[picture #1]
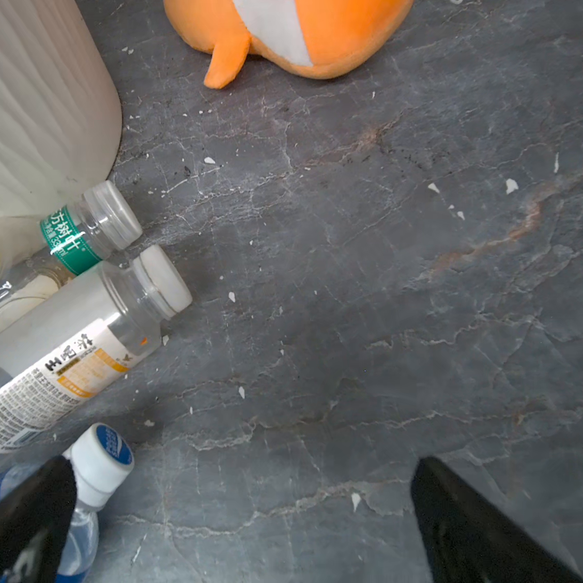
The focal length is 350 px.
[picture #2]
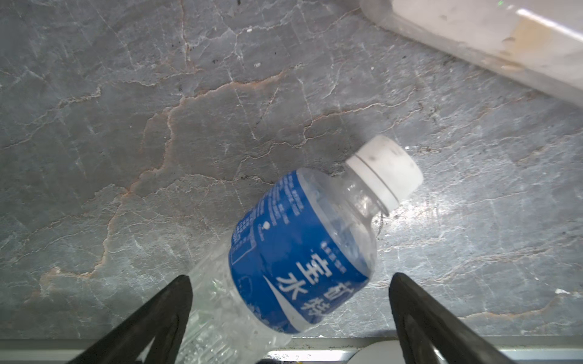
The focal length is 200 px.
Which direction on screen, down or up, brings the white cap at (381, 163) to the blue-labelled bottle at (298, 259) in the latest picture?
down
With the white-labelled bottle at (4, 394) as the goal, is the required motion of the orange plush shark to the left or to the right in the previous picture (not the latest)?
left
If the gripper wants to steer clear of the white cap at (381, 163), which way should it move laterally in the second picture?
left
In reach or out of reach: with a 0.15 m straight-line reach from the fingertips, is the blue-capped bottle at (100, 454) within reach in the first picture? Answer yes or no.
yes
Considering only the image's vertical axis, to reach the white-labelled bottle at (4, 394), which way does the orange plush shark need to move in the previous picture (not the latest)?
down
